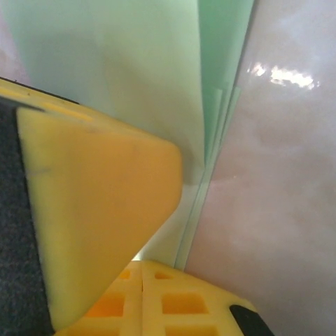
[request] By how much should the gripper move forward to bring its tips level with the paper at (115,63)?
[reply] 1.7 cm
